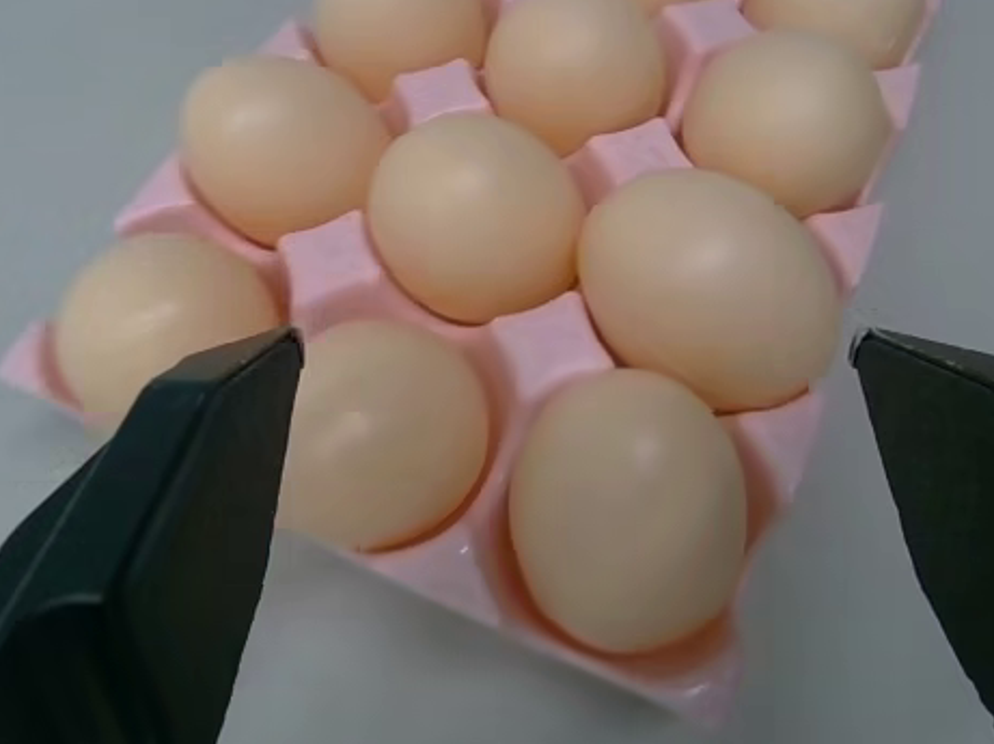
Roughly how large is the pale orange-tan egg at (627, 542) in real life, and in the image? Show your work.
True size: about 4.2 cm
Opposite edges: (627, 369), (627, 654)
Size in the image = 654 - 369 = 285 px
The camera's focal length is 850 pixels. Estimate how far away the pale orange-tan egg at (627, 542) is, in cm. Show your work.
Depth = focal length * true size / size in the image = 850 * 4.2 / 285 = 12.5 cm
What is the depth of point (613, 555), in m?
0.12
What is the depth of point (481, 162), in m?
0.15
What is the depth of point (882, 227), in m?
0.19
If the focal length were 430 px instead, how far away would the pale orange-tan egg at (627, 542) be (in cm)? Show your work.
Depth = focal length * true size / size in the image = 430 * 4.2 / 285 = 6.3 cm
